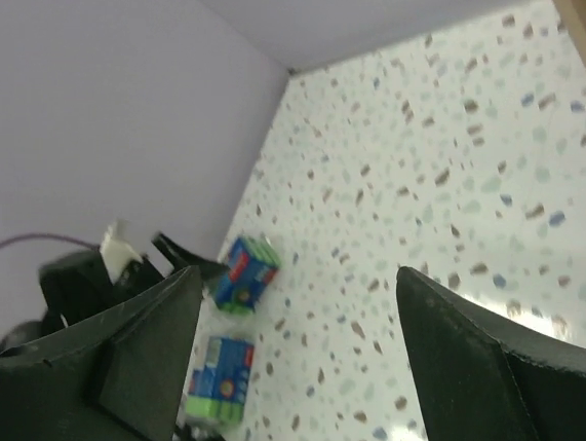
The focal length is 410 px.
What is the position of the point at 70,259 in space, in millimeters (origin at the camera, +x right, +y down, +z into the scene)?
(-253, 44, 460)

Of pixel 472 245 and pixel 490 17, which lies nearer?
pixel 472 245

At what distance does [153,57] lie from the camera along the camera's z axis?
0.804 metres

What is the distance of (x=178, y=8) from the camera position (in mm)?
825

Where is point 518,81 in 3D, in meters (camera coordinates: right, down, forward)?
(0.271, -0.166, 0.477)

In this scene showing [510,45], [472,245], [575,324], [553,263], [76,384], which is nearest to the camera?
[76,384]

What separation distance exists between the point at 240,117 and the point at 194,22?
215 millimetres

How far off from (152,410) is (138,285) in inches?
18.16

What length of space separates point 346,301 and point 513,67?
0.364 meters

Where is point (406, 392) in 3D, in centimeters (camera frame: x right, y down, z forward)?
(12.4, 18.7, 43.3)

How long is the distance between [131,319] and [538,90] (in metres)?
0.510

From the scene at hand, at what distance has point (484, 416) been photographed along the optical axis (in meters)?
0.076

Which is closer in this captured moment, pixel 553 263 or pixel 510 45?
pixel 553 263

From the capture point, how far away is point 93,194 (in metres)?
0.757

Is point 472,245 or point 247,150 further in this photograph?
point 247,150

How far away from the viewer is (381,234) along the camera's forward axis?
1.792 ft

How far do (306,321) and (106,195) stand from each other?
1.504 ft

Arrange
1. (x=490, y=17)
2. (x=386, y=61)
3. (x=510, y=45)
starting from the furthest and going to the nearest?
1. (x=386, y=61)
2. (x=490, y=17)
3. (x=510, y=45)

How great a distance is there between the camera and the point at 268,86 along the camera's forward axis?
0.965 metres

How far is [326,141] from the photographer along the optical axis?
728mm

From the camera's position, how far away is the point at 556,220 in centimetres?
38.6

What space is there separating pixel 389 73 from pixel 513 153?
29.2 centimetres

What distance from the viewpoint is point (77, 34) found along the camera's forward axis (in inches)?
28.47
